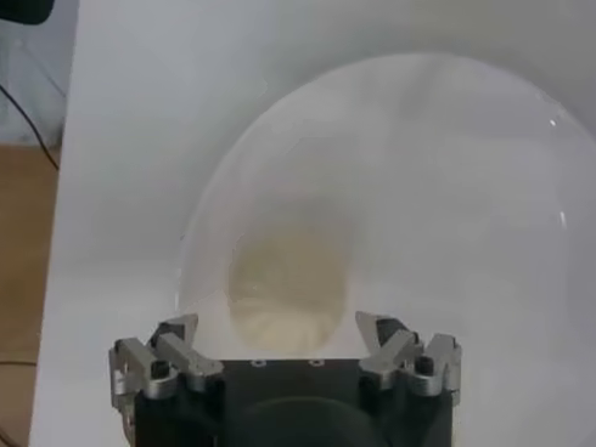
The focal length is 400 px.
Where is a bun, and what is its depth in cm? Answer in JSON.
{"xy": [284, 286], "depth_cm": 26.8}
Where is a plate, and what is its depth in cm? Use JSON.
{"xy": [474, 182], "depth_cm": 27.6}
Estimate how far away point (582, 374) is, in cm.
28.5
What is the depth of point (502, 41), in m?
0.275
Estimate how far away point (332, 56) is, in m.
0.267
